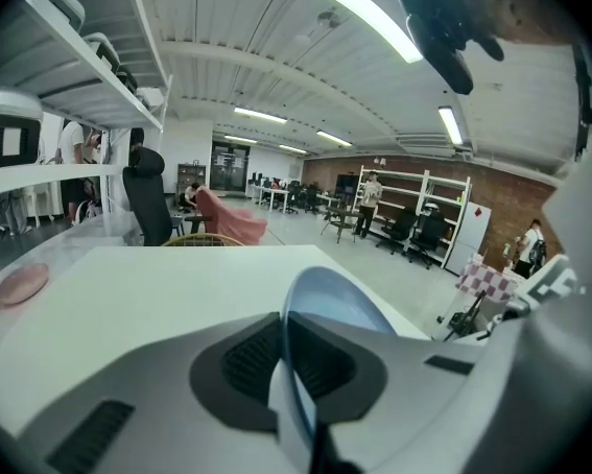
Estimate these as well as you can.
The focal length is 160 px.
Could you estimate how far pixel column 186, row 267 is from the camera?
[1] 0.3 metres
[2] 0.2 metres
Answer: 1
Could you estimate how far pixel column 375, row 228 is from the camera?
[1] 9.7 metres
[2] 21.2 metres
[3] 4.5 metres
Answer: 3
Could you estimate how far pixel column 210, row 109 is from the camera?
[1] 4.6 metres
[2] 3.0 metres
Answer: 2
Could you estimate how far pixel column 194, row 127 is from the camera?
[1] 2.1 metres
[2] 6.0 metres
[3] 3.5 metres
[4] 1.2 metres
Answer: 3
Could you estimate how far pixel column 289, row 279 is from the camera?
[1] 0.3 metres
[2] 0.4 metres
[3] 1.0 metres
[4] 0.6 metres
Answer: 2
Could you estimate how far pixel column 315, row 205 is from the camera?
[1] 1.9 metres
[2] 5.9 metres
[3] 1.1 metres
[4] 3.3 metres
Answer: 2
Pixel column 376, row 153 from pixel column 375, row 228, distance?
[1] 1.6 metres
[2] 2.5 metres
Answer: 2
